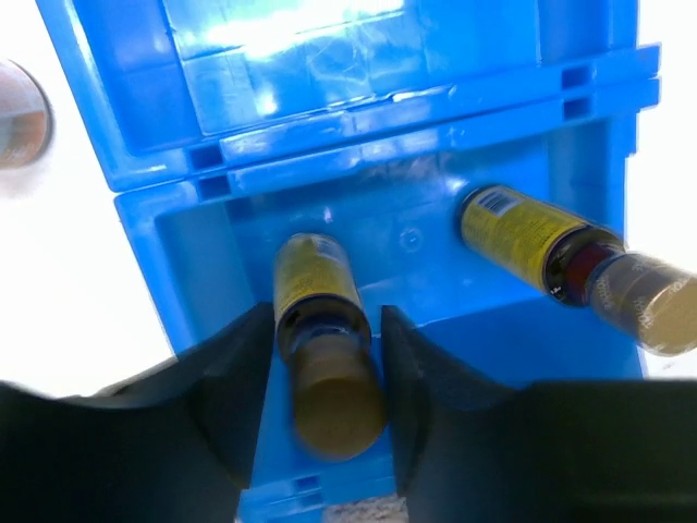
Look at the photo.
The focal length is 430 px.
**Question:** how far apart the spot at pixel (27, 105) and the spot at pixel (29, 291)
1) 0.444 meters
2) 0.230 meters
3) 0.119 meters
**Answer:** 3

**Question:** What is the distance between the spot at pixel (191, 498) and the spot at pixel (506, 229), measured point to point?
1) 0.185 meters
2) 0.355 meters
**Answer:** 1

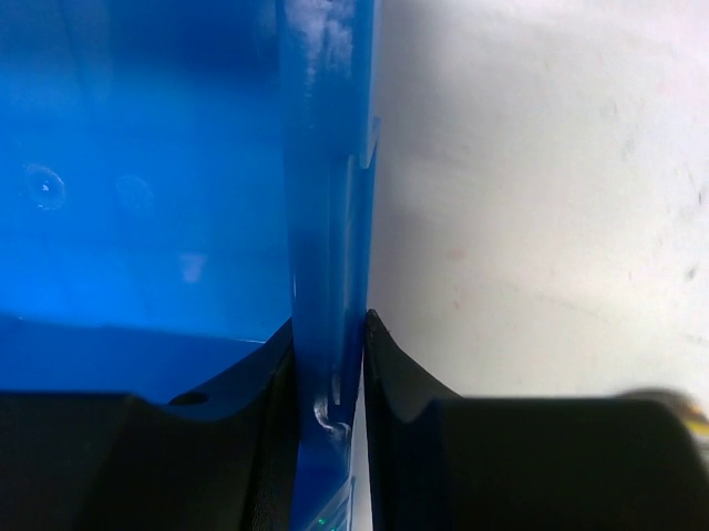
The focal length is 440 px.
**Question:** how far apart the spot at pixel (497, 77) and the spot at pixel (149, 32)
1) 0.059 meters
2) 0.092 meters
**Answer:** 2

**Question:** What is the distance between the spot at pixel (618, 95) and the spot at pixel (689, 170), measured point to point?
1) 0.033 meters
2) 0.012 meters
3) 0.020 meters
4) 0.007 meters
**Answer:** 1

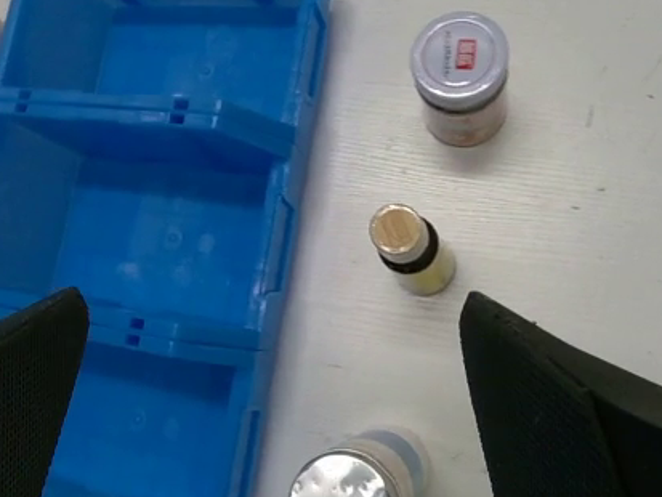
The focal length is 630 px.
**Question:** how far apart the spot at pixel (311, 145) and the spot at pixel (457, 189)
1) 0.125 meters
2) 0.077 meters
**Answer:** 1

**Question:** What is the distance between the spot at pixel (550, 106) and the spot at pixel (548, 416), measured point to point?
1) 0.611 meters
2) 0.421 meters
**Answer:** 2

